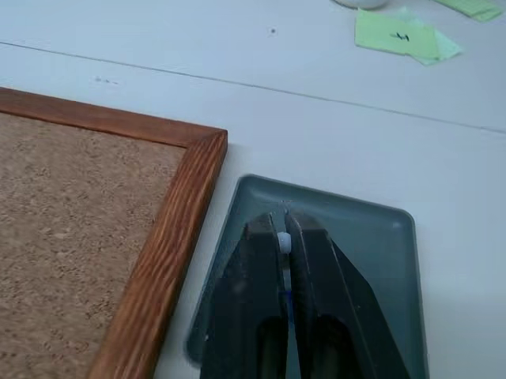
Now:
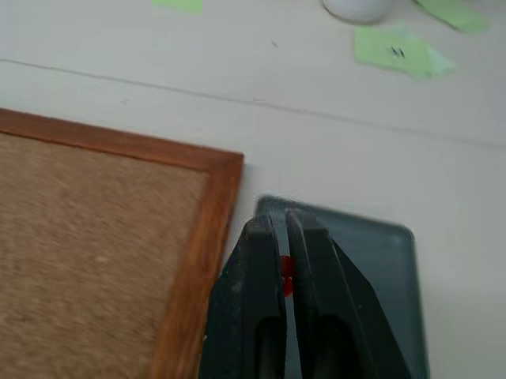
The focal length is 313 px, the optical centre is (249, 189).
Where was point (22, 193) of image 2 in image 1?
out of view
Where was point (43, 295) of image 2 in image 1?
out of view
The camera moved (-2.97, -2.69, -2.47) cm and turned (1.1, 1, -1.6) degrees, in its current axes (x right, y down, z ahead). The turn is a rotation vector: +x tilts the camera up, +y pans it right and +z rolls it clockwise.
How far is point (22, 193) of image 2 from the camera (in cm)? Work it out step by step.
Same point in image 1: out of view, so can't triangulate
Depth ≈ 18.0 cm
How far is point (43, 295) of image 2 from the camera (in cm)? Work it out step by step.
Same point in image 1: out of view, so can't triangulate
Depth ≈ 14.8 cm
